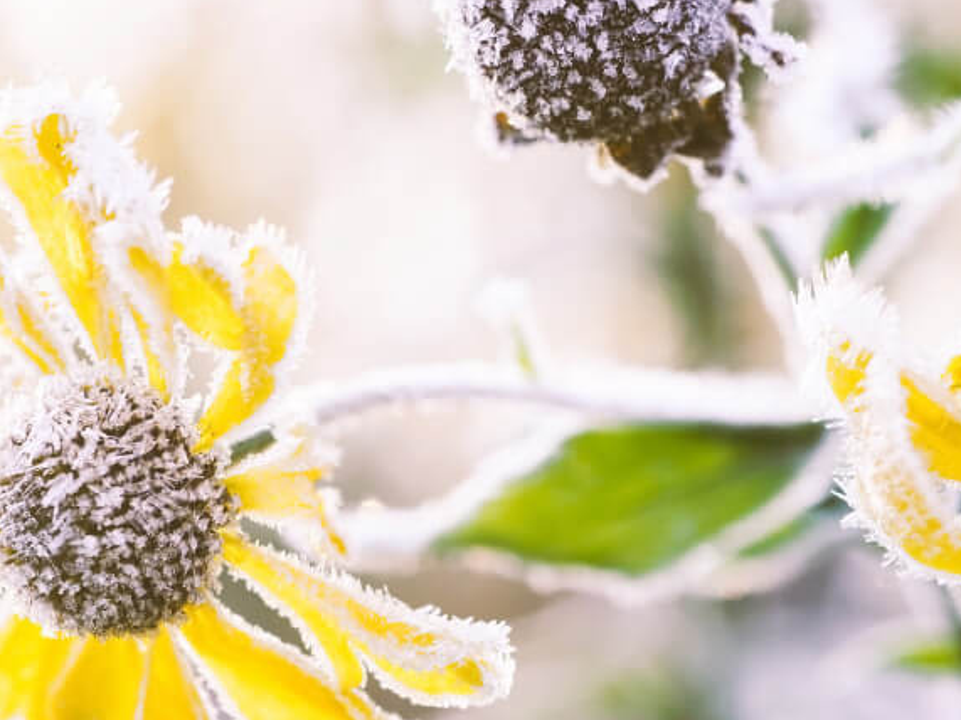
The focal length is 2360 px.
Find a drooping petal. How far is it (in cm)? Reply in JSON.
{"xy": [891, 434], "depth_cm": 11.1}
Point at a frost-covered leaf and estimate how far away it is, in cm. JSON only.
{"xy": [640, 505], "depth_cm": 14.1}
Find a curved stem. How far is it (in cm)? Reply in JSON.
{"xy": [564, 392], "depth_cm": 13.0}
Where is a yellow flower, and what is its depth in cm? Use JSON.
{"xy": [145, 481], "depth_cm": 13.3}
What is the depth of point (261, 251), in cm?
12.7
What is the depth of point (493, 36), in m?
0.119
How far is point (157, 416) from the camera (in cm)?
13.5
